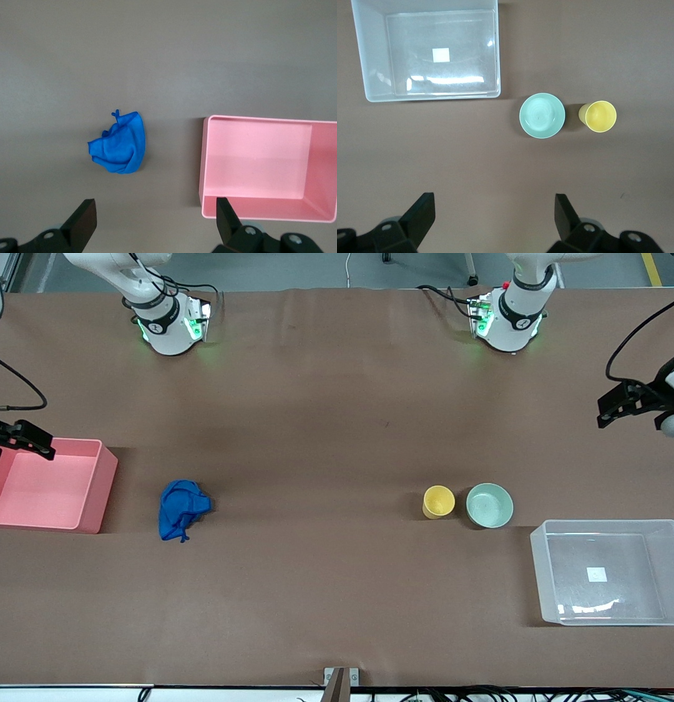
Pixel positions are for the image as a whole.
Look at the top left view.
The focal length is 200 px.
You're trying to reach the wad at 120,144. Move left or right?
left
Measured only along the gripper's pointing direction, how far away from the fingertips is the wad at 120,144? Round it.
35 centimetres
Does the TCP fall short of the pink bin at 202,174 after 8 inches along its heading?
yes
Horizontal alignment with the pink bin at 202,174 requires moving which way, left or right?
right
